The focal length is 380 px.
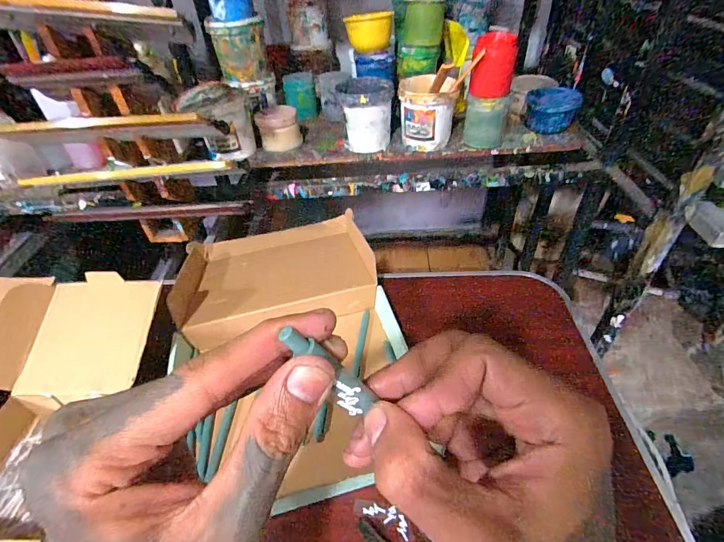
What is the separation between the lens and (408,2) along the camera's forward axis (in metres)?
0.803

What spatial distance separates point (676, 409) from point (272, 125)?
96.4 cm

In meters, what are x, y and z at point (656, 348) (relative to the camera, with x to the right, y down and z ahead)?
(0.565, 0.148, 0.723)

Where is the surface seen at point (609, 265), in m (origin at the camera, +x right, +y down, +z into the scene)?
(0.484, -0.011, 0.736)

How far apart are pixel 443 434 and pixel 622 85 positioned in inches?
31.25

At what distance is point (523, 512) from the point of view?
0.418 feet

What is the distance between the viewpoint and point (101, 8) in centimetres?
53.6

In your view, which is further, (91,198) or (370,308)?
(91,198)

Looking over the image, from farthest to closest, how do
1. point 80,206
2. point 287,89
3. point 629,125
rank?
1. point 287,89
2. point 80,206
3. point 629,125

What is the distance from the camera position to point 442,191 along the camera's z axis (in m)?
0.773

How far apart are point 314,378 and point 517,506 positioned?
0.268 ft

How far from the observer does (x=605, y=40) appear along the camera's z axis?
2.402ft

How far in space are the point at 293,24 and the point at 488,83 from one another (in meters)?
0.588

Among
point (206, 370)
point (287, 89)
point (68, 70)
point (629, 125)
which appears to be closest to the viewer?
point (206, 370)

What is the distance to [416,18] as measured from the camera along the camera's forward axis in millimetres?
807

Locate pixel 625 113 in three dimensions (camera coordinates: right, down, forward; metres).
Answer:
(0.480, -0.287, 0.686)

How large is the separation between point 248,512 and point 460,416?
106 millimetres

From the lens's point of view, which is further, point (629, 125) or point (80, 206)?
point (80, 206)

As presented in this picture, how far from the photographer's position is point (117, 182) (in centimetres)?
69.1

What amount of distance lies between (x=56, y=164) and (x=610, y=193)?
119.3 cm

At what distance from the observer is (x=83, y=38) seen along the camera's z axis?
1.749 feet

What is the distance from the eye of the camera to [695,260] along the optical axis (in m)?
0.603

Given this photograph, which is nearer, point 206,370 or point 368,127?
point 206,370
